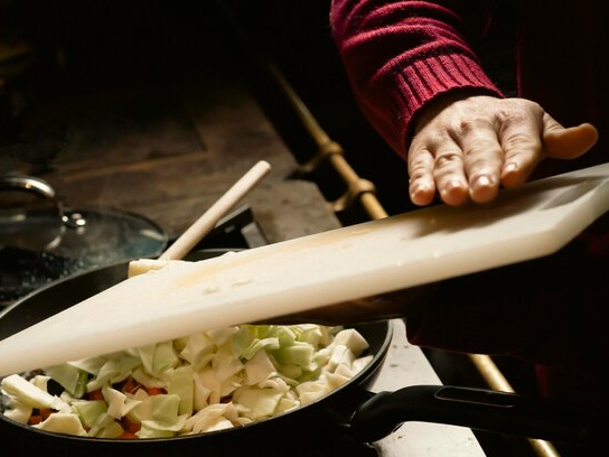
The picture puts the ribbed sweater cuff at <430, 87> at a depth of 1003mm.
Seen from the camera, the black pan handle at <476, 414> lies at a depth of 801mm.
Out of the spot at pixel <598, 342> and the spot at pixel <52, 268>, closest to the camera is the spot at pixel <598, 342>.
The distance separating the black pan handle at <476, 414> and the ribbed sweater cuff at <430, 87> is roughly 310mm.
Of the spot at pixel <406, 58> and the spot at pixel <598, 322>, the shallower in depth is the spot at pixel <598, 322>.
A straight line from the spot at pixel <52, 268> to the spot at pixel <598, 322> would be 645mm long.
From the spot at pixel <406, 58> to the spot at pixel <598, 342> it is 322mm.
